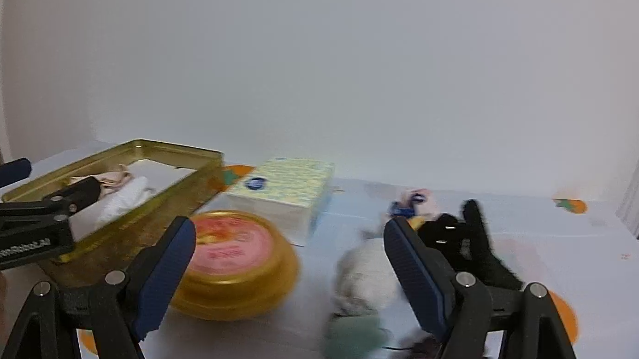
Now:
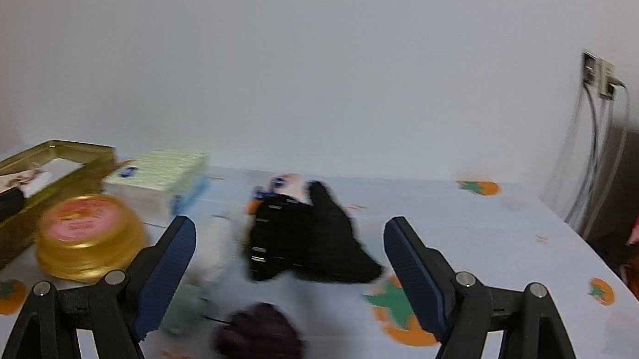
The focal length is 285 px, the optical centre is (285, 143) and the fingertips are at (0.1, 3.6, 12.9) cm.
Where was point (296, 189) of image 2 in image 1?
[433, 205]
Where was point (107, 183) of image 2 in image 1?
[232, 195]
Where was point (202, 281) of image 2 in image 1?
[378, 309]
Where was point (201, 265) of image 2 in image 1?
[379, 292]
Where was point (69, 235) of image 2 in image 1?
[214, 266]
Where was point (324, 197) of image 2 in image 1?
[476, 215]
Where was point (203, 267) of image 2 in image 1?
[384, 295]
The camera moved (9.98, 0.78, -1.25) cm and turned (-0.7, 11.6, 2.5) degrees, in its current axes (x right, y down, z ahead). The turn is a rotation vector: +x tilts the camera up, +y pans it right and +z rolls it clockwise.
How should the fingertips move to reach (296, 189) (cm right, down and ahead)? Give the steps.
In image 1: (433, 205)
Lens distortion: too large to triangulate
Estimated depth: about 34.7 cm
Right of the camera = (x - centre x) * depth / focal length = (296 - 285) * 34.7 / 285 = 1.3 cm
Down from the camera = (y - centre y) * depth / focal length = (189 - 143) * 34.7 / 285 = 5.6 cm
From the fingertips = (right, down, depth) - fingertips = (1.3, 5.6, 34.7) - (0.1, 3.6, 12.9) = (1.2, 2.0, 21.8) cm
Between the fingers? no
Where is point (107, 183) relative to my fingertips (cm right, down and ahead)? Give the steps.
In image 1: (232, 195)
Lens distortion: too large to triangulate
Estimated depth: about 28.7 cm
Right of the camera: about -21.1 cm
Down from the camera: about 4.8 cm
From the fingertips = (right, down, depth) - fingertips = (-21.1, 4.8, 28.7) - (0.1, 3.6, 12.9) = (-21.2, 1.2, 15.8) cm
Between the fingers? no
